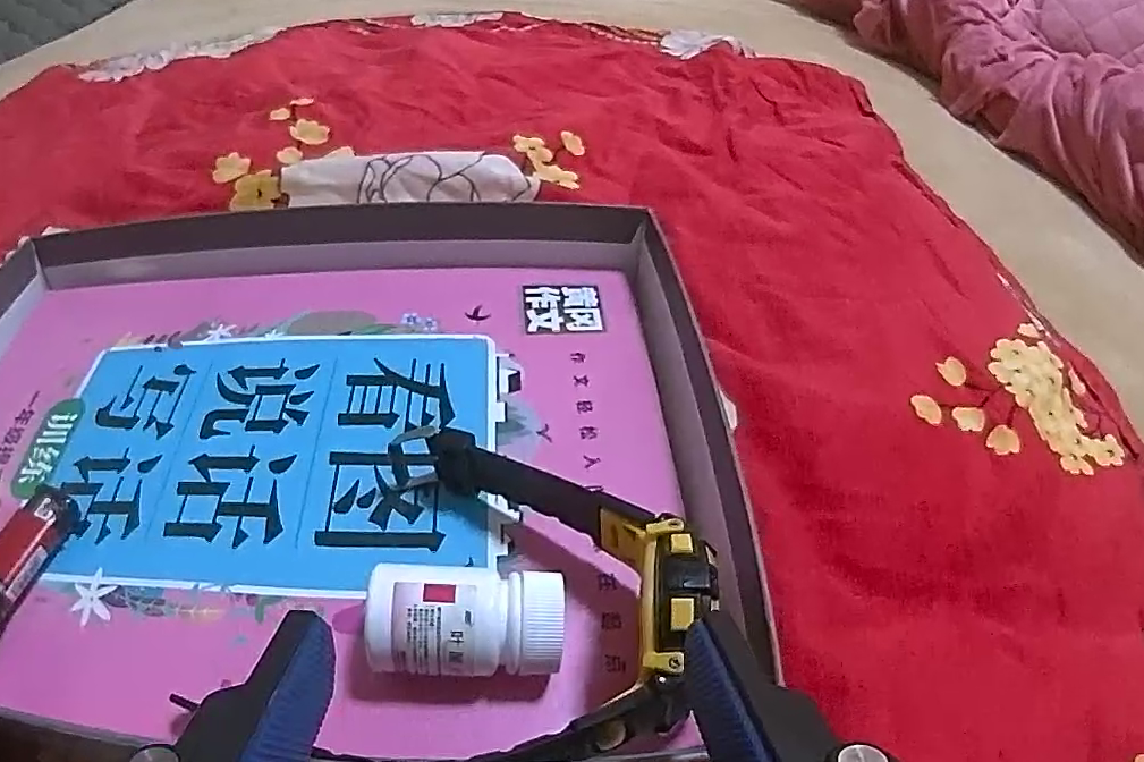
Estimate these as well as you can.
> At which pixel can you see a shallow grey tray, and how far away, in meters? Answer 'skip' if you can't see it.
column 688, row 323, 0.230 metres
